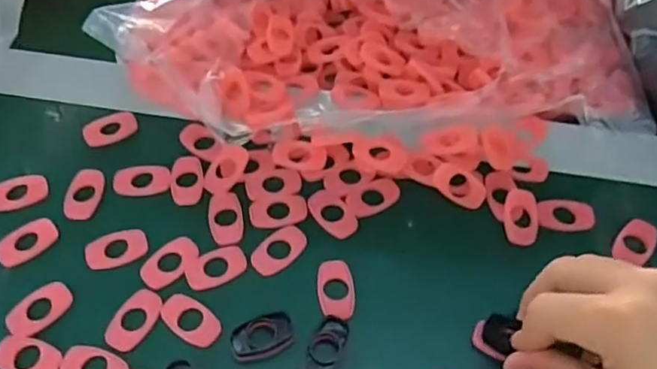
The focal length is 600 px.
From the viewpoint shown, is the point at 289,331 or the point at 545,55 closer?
the point at 289,331

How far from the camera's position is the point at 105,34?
353 millimetres

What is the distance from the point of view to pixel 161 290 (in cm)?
31.0

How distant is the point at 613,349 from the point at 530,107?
0.187 metres

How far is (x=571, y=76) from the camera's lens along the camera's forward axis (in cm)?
39.4

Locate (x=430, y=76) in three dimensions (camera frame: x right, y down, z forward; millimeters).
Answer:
(67, -71, 394)

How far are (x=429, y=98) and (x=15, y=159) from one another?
0.259 metres

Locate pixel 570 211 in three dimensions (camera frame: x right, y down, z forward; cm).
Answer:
(13.9, 1.6, 34.6)

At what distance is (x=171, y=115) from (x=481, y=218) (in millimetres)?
203

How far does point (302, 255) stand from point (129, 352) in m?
0.100

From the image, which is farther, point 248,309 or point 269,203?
point 269,203

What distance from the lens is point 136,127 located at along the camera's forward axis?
1.232 feet

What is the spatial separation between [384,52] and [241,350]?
0.221m

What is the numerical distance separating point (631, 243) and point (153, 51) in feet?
1.011

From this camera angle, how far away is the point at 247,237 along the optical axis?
329 millimetres

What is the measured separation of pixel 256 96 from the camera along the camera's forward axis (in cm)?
37.9

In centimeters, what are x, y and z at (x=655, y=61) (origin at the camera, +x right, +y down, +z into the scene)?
(20.9, -7.9, 38.6)

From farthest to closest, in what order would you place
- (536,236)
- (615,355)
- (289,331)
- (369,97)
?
1. (369,97)
2. (536,236)
3. (289,331)
4. (615,355)

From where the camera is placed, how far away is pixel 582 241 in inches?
13.26

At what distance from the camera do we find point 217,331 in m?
0.299

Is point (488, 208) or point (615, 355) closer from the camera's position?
point (615, 355)

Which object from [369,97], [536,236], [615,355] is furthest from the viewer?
[369,97]

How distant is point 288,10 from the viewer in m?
0.426
